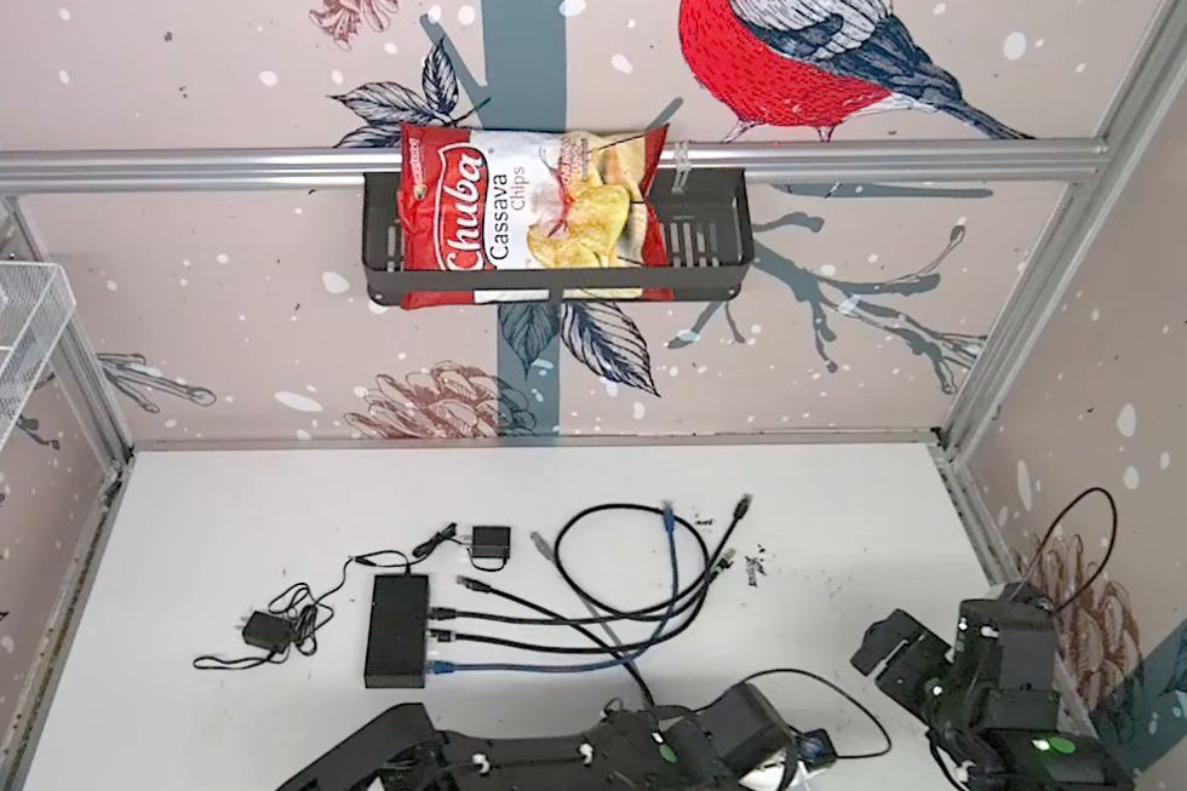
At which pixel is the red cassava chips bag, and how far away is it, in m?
(466, 198), 0.907 m
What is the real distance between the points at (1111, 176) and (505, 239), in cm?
67.0
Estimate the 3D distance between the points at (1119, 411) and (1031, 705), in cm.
50.3
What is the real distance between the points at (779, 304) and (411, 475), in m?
0.551
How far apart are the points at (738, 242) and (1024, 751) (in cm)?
59.4
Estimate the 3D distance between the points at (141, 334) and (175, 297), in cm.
8.4
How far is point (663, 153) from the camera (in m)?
0.911
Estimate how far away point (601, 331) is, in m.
1.178
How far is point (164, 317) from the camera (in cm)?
114.0
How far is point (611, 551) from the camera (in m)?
1.129
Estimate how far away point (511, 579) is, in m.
1.097
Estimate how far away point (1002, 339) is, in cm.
115.1
